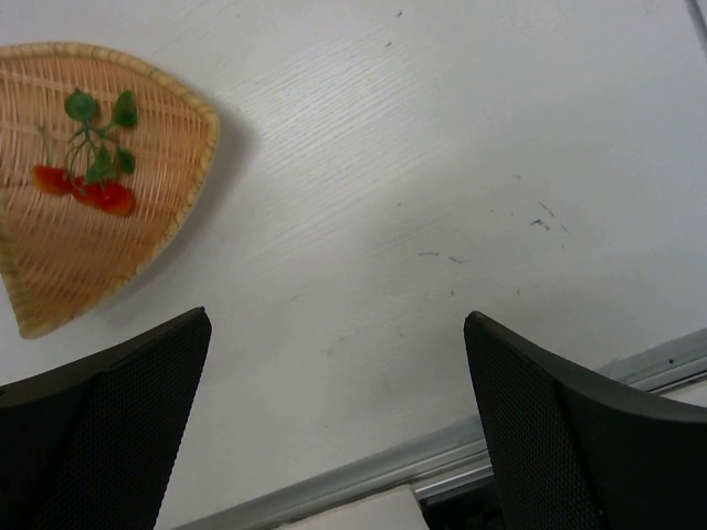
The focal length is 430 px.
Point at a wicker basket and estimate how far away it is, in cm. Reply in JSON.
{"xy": [70, 254], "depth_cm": 35.7}
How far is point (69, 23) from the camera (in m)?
0.346
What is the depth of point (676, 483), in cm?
5.7
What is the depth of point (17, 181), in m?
0.356
